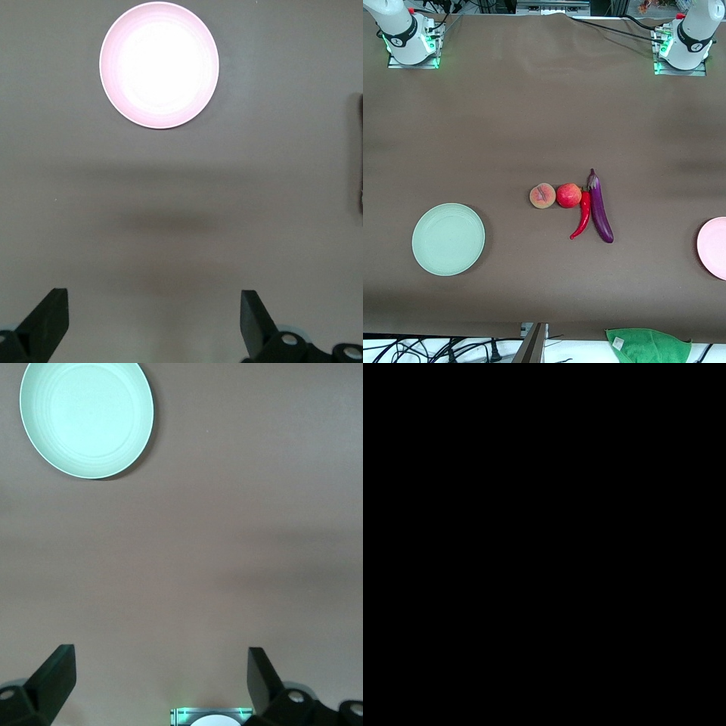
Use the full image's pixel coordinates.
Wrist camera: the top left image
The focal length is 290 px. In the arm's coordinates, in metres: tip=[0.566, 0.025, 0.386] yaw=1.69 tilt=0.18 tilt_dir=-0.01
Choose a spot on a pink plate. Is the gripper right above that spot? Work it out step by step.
Pink plate: at (159, 65)
Going straight down, the gripper lands at: (173, 162)
Offset right in the picture ~ -0.020 m
Offset up in the picture ~ 0.168 m
Picture right, in the arm's axes = (cos(yaw), sin(yaw)) = (cos(1.69), sin(1.69)) = (-0.119, 0.993)
Picture up, in the arm's axes = (-sin(yaw), cos(yaw)) = (-0.993, -0.119)
Move = offset right * picture right + offset up * picture up = -0.020 * (-0.119, 0.993) + 0.168 * (-0.993, -0.119) = (-0.164, -0.040) m
Target = tip + move = (0.566, 0.025) + (-0.164, -0.040) = (0.402, -0.015) m
Distance to move = sqrt((-0.164)**2 + (-0.040)**2) = 0.169 m
Lined up (within 0.02 m)? 0.169 >= 0.02, so no
